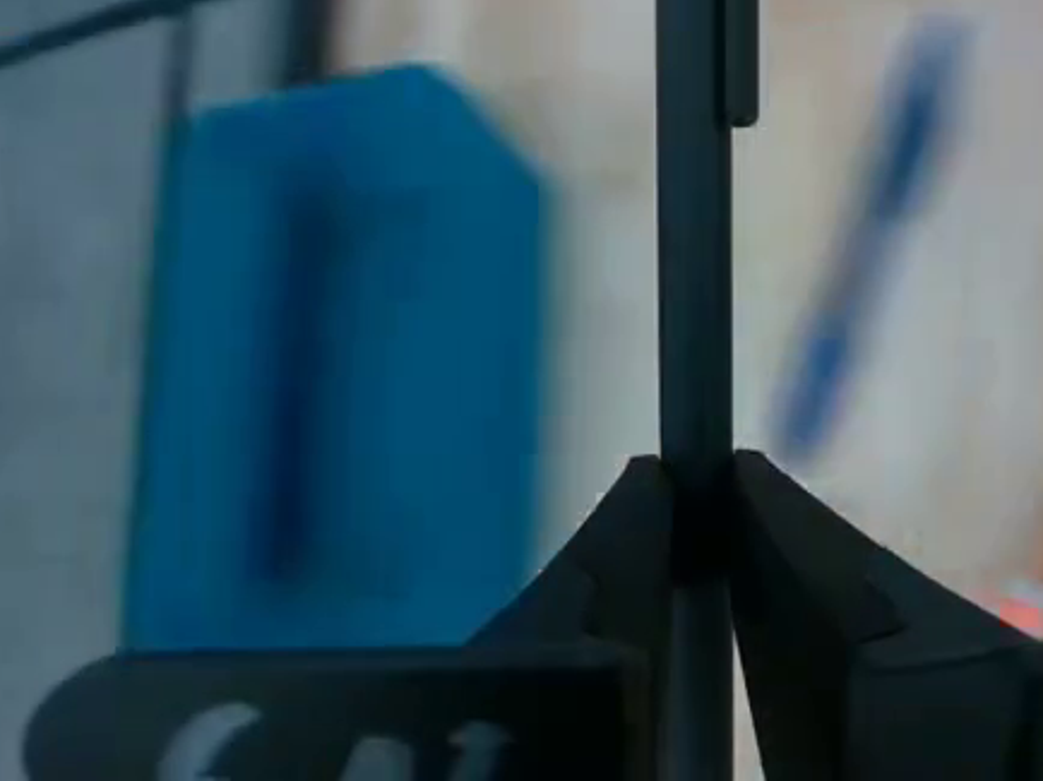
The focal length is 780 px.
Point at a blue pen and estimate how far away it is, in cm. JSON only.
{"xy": [916, 111], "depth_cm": 22.4}
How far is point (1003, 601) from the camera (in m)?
0.200
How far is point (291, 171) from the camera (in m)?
0.297
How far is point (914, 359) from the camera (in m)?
0.217
